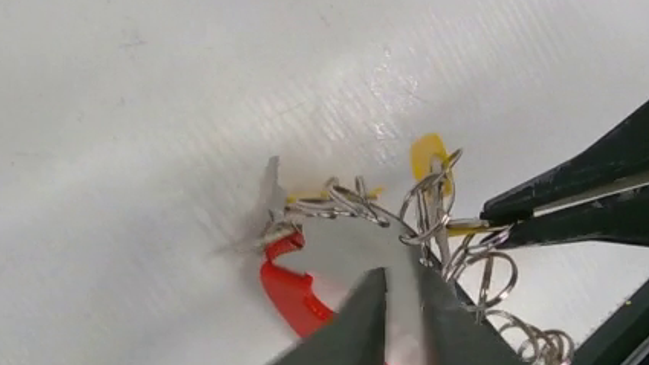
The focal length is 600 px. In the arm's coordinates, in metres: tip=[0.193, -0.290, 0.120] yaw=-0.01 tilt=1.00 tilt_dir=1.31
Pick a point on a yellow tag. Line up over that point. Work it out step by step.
Yellow tag: pixel (422, 150)
Going straight down, the gripper lands at: (312, 269)
Offset right in the picture ≈ 0.047 m
Offset up in the picture ≈ 0.051 m
Picture right, in the arm's axes = (cos(yaw), sin(yaw)) = (cos(-0.01), sin(-0.01)) = (1.000, -0.010)
Picture up, in the arm's axes = (-sin(yaw), cos(yaw)) = (0.010, 1.000)
Move = offset right × picture right + offset up × picture up = 0.047 × (1.000, -0.010) + 0.051 × (0.010, 1.000) = (0.048, 0.051) m
Goal = tip + move = (0.193, -0.290) + (0.048, 0.051) = (0.241, -0.239) m
Length of the move = √(0.048² + 0.051²) = 0.070 m
Already lined up (within 0.02 m)? 0.070 ≥ 0.02, so no
